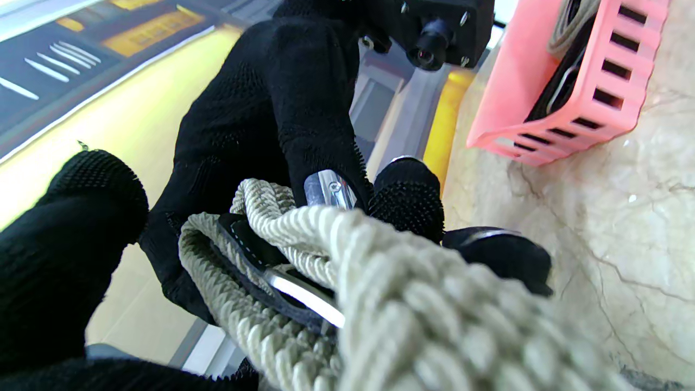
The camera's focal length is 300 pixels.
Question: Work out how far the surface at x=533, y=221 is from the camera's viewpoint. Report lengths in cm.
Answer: That's 28.9 cm.

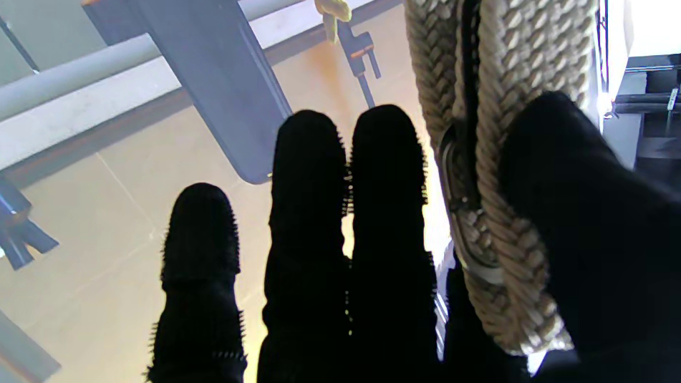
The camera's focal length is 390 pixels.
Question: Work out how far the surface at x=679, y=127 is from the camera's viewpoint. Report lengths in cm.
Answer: That's 348.2 cm.

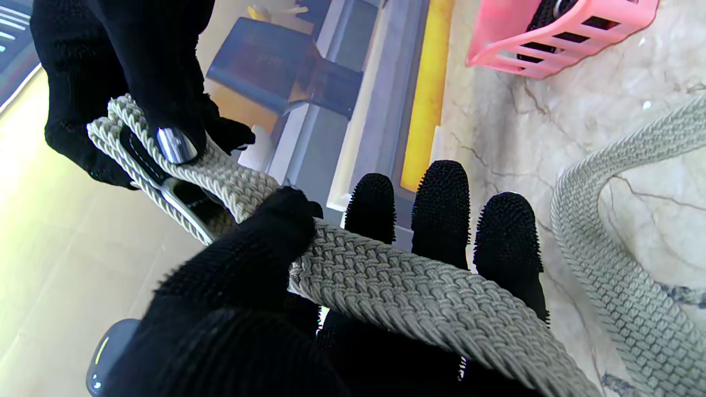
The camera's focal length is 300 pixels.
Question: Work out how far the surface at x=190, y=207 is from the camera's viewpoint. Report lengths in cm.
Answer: That's 14.4 cm.

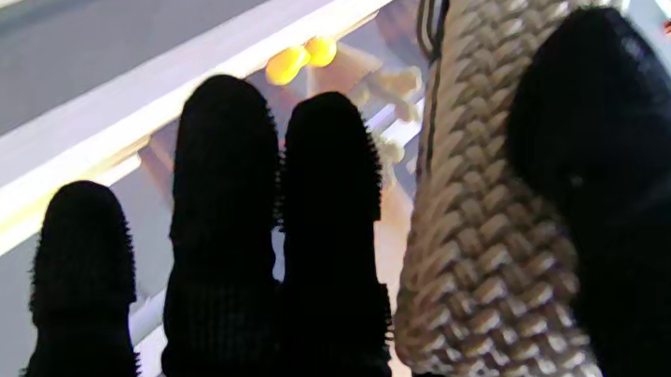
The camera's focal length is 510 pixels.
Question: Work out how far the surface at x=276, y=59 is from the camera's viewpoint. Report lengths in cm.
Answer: That's 50.1 cm.

